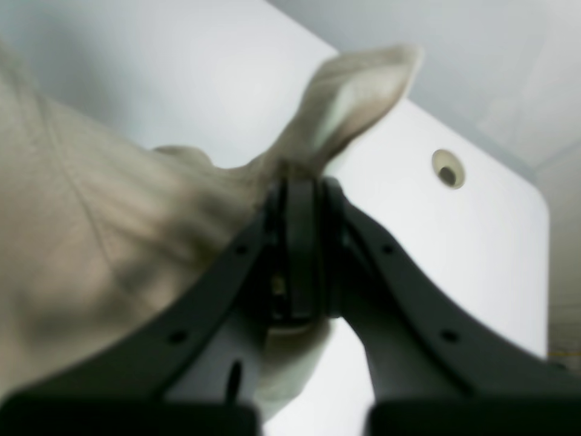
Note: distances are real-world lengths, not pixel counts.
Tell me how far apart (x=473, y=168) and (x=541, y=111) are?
0.141 m

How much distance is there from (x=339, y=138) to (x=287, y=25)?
1.299 ft

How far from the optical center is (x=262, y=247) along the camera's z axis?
87mm

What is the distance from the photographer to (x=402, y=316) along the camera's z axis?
6.2 centimetres

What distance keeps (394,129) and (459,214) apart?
15.1 centimetres

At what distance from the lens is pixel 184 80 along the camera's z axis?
36.6cm

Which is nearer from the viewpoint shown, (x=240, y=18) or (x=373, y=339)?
(x=373, y=339)

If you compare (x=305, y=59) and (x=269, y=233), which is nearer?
(x=269, y=233)

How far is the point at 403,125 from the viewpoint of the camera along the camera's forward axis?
467mm

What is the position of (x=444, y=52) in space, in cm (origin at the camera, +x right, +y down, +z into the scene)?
(22.3, -23.9, 46.4)

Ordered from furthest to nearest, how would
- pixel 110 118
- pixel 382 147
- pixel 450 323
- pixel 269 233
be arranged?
pixel 382 147 → pixel 110 118 → pixel 269 233 → pixel 450 323

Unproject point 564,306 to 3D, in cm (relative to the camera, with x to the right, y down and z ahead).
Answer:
(84.3, 27.3, 95.2)

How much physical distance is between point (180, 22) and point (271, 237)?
0.389m

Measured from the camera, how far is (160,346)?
5.8 cm

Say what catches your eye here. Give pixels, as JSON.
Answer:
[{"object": "shirt", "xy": [350, 97]}]

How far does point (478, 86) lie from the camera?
489 mm

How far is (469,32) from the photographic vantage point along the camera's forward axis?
43.2 cm

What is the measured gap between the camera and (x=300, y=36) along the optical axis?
44.6 cm
